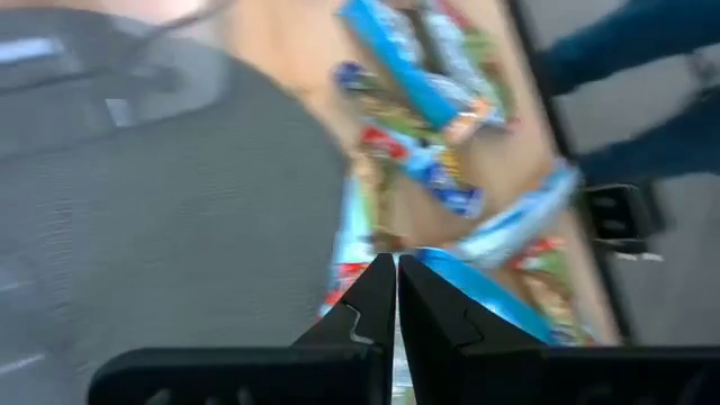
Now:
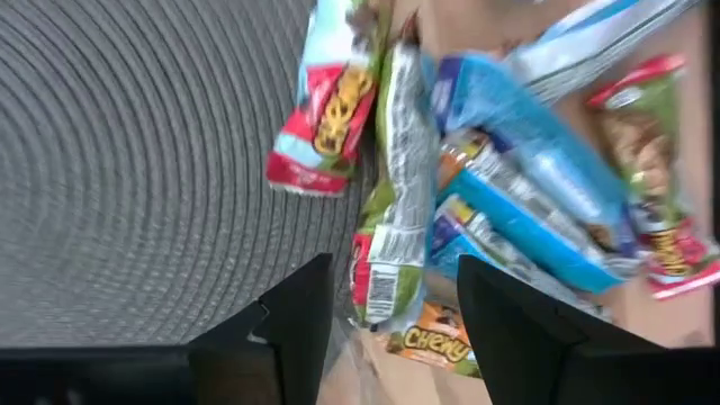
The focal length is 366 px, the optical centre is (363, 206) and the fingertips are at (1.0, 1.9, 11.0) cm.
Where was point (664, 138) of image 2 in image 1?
[563, 288]
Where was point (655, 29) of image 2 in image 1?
[536, 230]
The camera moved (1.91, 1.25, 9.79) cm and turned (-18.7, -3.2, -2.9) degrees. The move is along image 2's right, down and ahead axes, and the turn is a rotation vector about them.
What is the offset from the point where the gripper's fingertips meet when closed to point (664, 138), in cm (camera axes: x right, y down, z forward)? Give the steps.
Match in image 1: (563, 288)
Lens distortion: small
Corrected for the turn = (563, 288) rotated by (18.7, 3.2, 2.9) degrees = (584, 178)
Disparity in x = 584 - 664 = -80 px
Pixels from centre = 584 - 363 = 221 px
Depth = (focal length * move right - pixels from centre * move ahead) / disparity = (366 * 1.91 - 221 * 9.79) / (-80) = (699.06 - 2163.59) / (-80) = -1464.53 / (-80) = 18.3 cm
Right of the camera ≈ 15.3 cm
Down from the camera ≈ -3.4 cm
Offset = (right, down, depth) - fingertips = (15.3, -3.4, 18.3) - (1.0, 1.9, 11.0) = (14.3, -5.3, 7.3) cm
Would the fingertips close on that exact spot? no
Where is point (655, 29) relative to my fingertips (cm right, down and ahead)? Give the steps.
Match in image 1: (536, 230)
Lens distortion: small
Corrected for the turn = (536, 230) rotated by (18.7, 3.2, 2.9) degrees = (569, 117)
Disparity in y = 117 - 29 = 88 px
Pixels from centre = 117 - 206 = -89 px
Depth = (focal length * move down - pixels from centre * move ahead) / disparity = (366 * 1.25 - (-89) * 9.79) / 88 = (457.5 - (-871.31)) / 88 = 1328.81 / 88 = 15.1 cm
Right of the camera ≈ 12.2 cm
Down from the camera ≈ -7.4 cm
Offset = (right, down, depth) - fingertips = (12.2, -7.4, 15.1) - (1.0, 1.9, 11.0) = (11.2, -9.3, 4.1) cm
Would the fingertips close on that exact spot? no
